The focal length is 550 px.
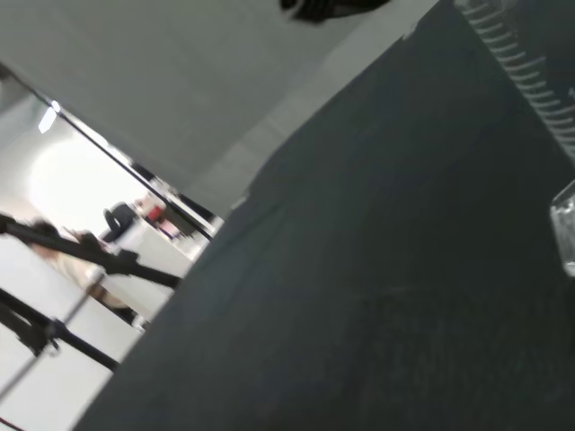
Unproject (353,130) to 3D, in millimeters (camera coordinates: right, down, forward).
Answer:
(66, -90, 573)

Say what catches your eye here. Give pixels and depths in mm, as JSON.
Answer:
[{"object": "graduated cylinder", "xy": [526, 71], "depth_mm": 320}]

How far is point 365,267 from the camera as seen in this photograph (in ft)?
0.98

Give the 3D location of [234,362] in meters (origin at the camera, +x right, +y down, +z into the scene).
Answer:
(-0.035, 0.093, 0.352)

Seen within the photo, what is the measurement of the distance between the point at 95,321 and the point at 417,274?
2.25 m

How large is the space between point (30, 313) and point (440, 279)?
0.80m

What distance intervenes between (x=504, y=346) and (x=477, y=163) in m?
0.13

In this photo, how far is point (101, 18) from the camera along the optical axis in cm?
153.4

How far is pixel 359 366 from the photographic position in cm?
23.1

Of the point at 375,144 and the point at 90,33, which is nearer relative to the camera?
the point at 375,144

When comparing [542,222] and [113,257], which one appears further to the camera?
[113,257]

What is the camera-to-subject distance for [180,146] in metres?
1.85

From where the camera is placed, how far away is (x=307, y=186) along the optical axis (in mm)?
553

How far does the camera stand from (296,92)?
1712mm

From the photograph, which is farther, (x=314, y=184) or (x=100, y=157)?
(x=100, y=157)

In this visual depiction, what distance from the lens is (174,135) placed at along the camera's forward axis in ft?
5.97

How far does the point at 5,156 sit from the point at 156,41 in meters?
5.68

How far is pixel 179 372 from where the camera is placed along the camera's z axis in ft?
1.42
